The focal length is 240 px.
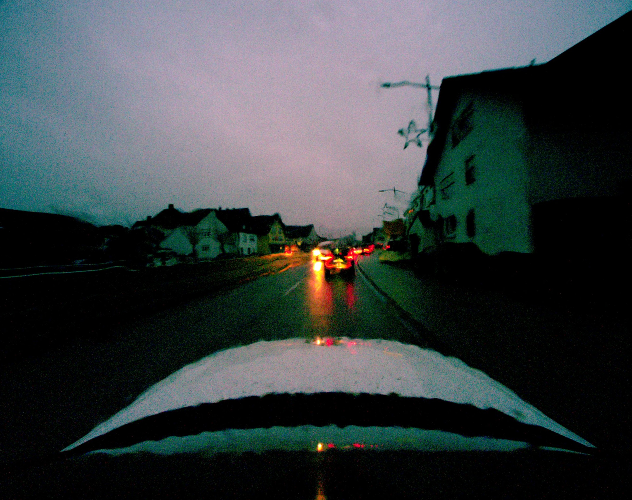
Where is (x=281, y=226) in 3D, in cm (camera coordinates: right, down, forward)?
(-1215, -694, 7485)

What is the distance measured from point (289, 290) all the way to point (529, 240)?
9169 millimetres

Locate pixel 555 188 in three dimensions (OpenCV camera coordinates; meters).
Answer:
(8.54, -2.17, 8.60)

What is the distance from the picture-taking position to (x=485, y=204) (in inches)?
458

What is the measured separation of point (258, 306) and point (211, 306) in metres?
1.40

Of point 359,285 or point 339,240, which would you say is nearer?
point 359,285

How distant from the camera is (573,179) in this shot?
849cm

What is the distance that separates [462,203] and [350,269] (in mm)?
7886

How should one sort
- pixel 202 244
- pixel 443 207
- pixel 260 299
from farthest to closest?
pixel 202 244 → pixel 443 207 → pixel 260 299

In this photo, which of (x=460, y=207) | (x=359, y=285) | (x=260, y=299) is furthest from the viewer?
(x=460, y=207)

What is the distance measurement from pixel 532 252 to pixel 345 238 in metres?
7.89

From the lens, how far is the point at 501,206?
407 inches

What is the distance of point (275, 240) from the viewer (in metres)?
71.1

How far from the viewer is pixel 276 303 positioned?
277 inches

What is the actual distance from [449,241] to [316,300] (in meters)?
13.1

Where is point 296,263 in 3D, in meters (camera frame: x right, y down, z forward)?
(-2.67, 1.61, 26.73)

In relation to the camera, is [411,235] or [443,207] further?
[411,235]

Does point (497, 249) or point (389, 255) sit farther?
point (389, 255)

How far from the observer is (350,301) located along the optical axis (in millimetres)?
7024

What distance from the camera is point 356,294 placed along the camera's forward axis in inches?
316

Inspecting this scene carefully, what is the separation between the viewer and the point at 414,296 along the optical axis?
7.11m

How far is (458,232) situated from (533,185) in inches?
252

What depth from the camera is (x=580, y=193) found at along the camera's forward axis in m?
8.45
